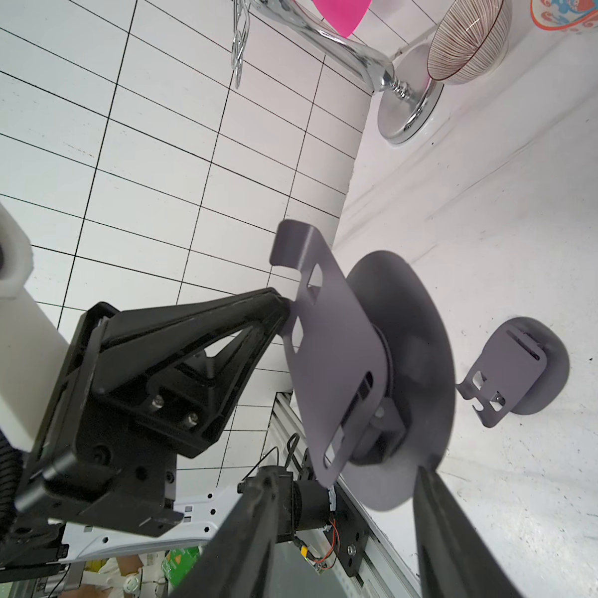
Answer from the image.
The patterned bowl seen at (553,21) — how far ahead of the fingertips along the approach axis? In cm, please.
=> Approximately 35.3 cm.
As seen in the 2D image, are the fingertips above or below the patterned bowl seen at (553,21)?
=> Below.
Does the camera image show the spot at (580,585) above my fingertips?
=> No.
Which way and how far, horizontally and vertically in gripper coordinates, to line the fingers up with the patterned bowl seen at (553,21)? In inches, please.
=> 8.1 in right / 6.7 in up.
